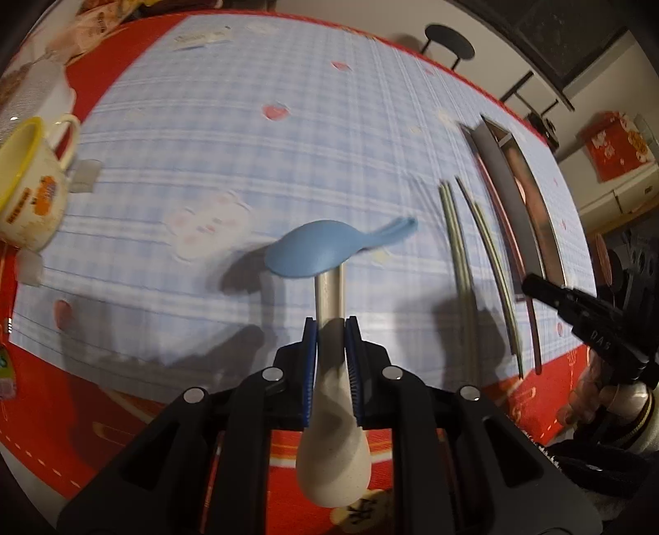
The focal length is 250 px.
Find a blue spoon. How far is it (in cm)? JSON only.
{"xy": [325, 251], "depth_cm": 12.8}
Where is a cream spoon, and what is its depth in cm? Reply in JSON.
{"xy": [334, 461], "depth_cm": 9.3}
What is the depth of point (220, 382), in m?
0.145
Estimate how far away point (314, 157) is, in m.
0.218
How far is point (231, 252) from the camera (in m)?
0.172
